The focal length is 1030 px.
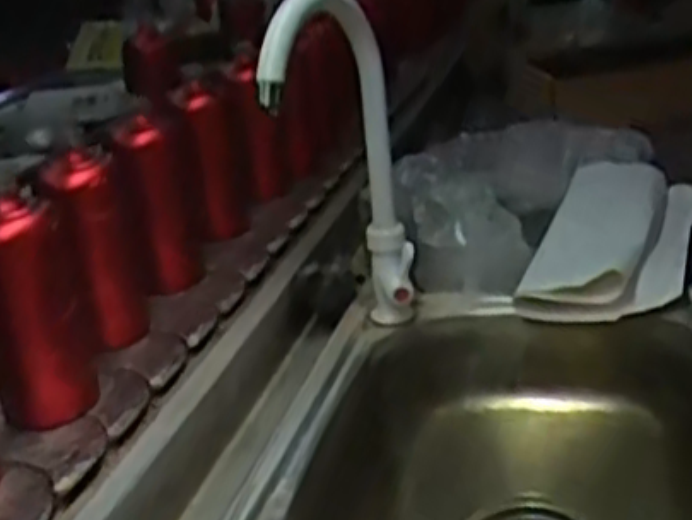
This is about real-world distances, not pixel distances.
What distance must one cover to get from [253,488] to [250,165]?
0.50m

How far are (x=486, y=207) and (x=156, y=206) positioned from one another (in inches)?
12.40

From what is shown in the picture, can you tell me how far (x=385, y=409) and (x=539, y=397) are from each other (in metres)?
0.15

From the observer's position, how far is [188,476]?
76.1 cm

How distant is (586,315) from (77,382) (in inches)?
18.27

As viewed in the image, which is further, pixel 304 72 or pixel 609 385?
pixel 304 72

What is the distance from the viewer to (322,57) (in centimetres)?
112.0

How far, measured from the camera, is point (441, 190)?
1.00 m

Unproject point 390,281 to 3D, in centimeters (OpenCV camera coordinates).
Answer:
(3.9, 1.9, 90.0)

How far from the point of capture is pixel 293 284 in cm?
95.5

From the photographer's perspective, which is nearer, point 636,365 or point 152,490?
point 152,490

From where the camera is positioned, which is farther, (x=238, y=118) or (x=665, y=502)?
(x=238, y=118)

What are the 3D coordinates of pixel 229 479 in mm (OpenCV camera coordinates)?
(-85, 160, 747)

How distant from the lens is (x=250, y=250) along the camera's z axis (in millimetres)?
1050

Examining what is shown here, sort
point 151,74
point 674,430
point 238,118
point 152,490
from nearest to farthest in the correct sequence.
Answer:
point 152,490 → point 674,430 → point 238,118 → point 151,74

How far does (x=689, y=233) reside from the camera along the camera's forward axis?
1101 mm

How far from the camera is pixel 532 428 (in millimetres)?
893

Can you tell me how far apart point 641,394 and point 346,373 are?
268 mm

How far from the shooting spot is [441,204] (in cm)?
98.7

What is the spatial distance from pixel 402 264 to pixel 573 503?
24.8cm

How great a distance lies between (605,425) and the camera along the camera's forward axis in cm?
86.6

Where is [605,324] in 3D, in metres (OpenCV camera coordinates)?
(0.240, 0.059, 0.961)

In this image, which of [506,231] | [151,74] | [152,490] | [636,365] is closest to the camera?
[152,490]
